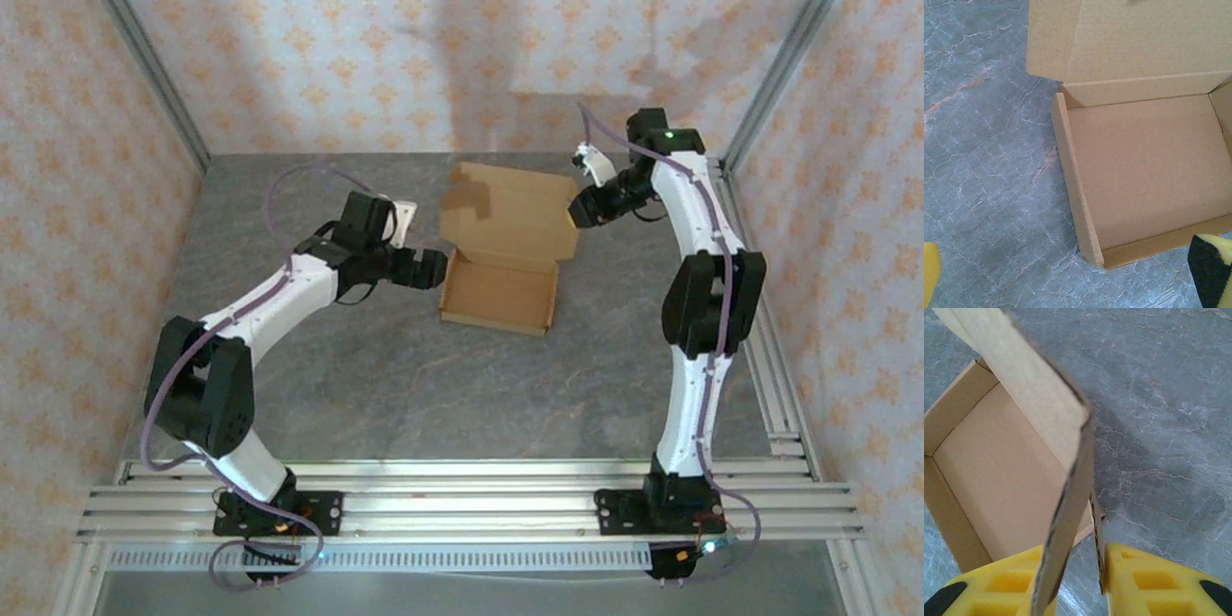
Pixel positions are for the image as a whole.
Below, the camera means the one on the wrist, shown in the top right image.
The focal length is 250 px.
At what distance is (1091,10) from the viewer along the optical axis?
0.516ft

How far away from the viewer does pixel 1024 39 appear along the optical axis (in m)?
0.254

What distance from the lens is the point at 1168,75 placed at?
251mm

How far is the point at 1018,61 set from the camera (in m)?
0.246

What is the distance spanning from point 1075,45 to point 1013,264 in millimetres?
177

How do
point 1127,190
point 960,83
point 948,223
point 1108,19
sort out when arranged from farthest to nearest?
point 1127,190, point 960,83, point 948,223, point 1108,19

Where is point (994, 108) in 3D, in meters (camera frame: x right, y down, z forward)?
(-0.077, -0.042, 0.228)

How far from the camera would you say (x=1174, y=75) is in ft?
0.834

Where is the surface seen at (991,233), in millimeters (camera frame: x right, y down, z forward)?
(-72, 66, 204)

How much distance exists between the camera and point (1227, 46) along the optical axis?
0.774ft

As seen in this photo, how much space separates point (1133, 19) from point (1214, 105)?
0.181 metres

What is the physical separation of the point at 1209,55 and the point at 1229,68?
52 mm

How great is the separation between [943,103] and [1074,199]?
0.143 m

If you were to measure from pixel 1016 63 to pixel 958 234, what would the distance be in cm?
16.6

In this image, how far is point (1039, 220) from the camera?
8.58 inches

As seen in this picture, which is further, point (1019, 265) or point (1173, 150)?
point (1173, 150)

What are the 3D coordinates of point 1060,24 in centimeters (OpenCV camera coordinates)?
(-1.1, -8.1, 15.8)

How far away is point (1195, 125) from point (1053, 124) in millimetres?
165

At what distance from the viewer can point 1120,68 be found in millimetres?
219

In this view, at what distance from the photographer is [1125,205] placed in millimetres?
246

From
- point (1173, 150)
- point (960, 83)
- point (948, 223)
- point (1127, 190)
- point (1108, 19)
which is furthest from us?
point (1173, 150)

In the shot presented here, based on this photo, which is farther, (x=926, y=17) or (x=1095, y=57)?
(x=926, y=17)

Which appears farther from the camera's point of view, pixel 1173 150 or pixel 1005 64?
pixel 1173 150
